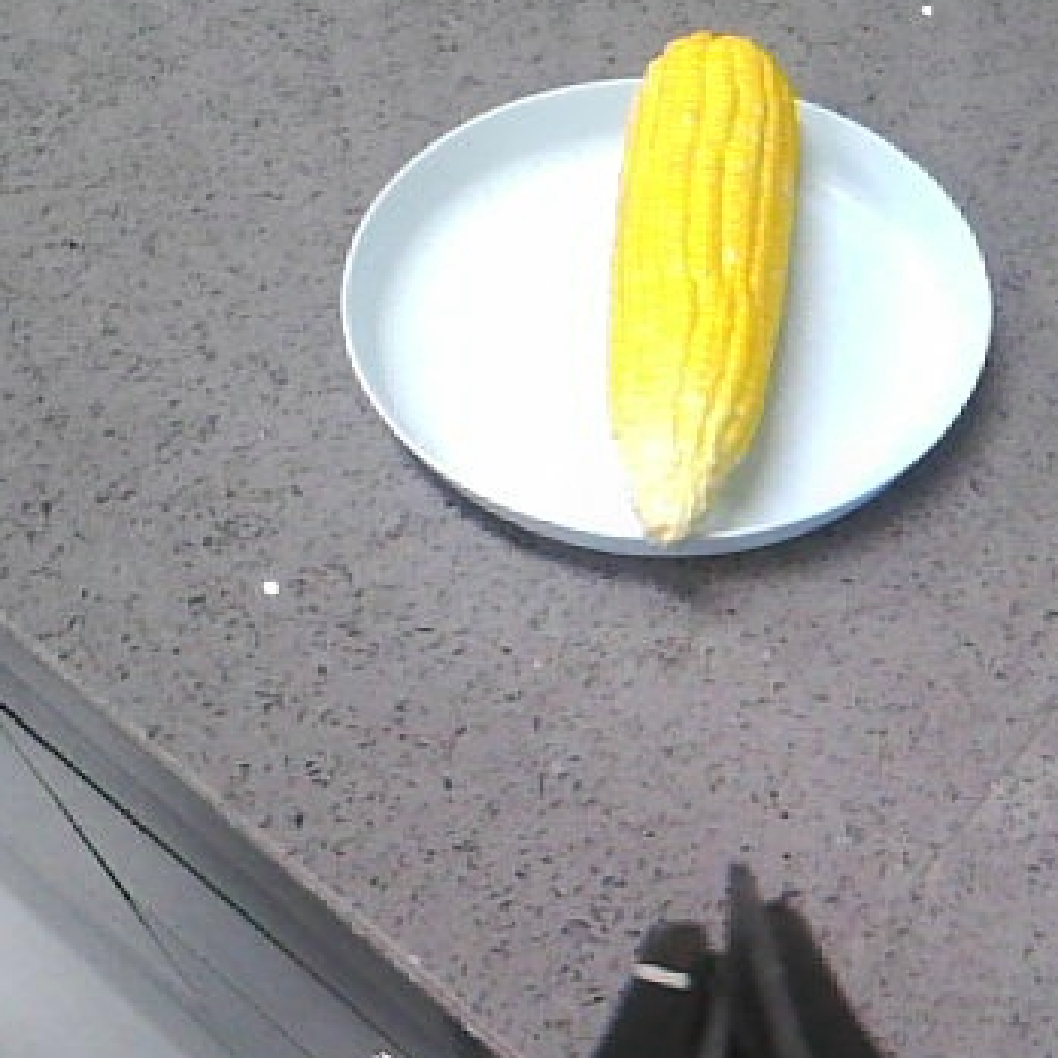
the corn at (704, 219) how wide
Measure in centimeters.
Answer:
4.5 cm.
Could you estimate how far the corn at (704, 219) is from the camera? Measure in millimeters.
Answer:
397 mm.
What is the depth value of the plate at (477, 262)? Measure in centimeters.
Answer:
45.0 cm.
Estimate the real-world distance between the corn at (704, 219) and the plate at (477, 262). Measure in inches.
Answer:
3.4 in.
